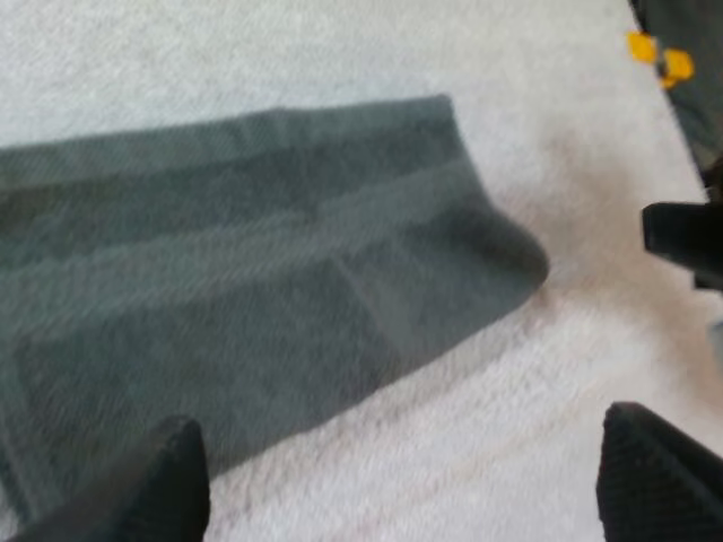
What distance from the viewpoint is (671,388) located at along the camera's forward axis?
0.484 meters

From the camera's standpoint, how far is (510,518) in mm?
356

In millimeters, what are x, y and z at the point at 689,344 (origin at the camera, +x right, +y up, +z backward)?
(232, -46, -515)

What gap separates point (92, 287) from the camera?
25.1 cm

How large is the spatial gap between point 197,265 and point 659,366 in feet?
1.123

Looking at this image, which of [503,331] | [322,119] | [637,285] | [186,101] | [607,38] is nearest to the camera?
[186,101]

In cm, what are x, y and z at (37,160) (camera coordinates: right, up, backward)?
(-12.2, 4.4, -25.0)

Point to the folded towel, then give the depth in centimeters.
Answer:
(260, 260), 29.9 centimeters

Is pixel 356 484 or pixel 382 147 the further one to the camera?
pixel 382 147

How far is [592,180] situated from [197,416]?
1.110 feet

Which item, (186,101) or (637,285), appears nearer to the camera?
(186,101)

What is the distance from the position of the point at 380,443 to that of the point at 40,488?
0.143 meters

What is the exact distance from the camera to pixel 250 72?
1.049 ft

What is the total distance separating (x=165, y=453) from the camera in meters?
0.085

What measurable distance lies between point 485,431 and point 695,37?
892mm

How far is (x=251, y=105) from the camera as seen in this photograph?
31.6 centimetres

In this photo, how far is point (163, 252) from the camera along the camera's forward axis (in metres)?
0.272

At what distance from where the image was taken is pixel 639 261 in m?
0.500
